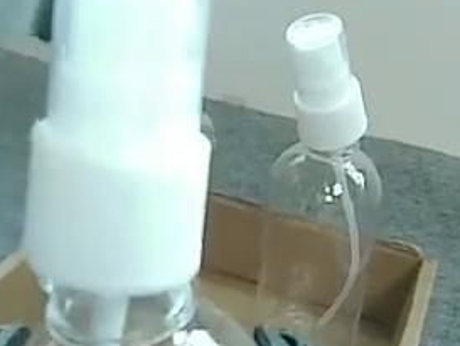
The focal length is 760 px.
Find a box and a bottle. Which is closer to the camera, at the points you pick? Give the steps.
Box: at (5, 297), depth ≈ 29.4 cm
Bottle: at (324, 183), depth ≈ 26.4 cm
Depths: 26.4 < 29.4
Answer: bottle
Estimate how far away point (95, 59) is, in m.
0.084
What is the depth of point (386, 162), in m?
0.453
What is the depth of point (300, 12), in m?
0.463
